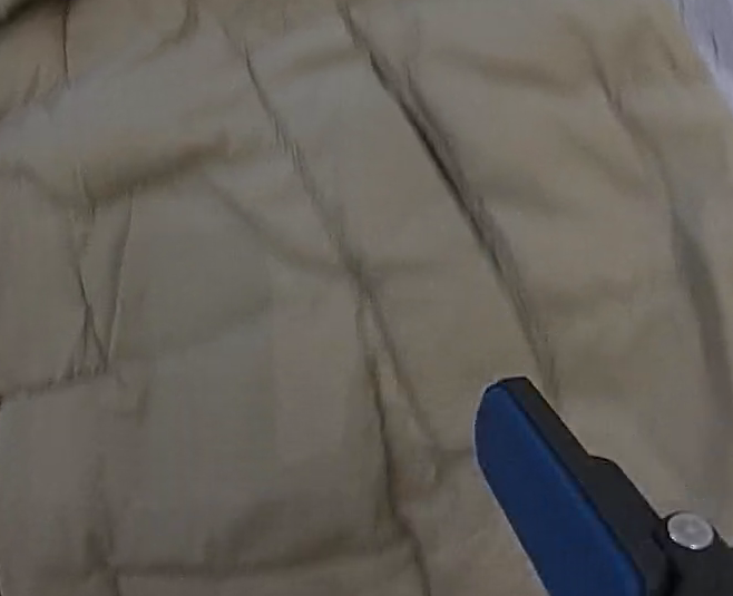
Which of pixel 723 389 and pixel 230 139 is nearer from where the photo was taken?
pixel 723 389

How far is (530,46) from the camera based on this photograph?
0.653 ft

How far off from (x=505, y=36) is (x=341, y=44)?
0.177ft

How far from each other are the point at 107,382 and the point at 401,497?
0.104m

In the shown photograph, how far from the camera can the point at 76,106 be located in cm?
23.6

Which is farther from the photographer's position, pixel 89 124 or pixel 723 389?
pixel 89 124

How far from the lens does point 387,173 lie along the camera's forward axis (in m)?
0.201

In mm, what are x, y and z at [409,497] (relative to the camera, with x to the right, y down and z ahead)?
(14, 56, 190)

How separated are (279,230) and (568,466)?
0.135 m

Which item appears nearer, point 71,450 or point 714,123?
point 714,123

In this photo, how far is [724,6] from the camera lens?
0.204 meters

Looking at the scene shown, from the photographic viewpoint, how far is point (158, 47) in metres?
0.229

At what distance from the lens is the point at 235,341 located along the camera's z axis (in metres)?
0.205

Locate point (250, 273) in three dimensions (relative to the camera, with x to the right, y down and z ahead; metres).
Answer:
(-0.035, -0.007, 0.206)

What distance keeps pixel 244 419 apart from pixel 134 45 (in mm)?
144

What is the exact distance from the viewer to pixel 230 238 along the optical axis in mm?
210

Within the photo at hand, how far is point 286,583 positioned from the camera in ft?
0.641

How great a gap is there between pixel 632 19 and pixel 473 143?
0.217 ft

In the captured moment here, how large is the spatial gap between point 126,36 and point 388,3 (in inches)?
4.01

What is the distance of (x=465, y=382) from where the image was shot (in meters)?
0.188

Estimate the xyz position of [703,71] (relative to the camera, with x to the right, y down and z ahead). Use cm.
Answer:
(10.8, -6.2, 18.6)
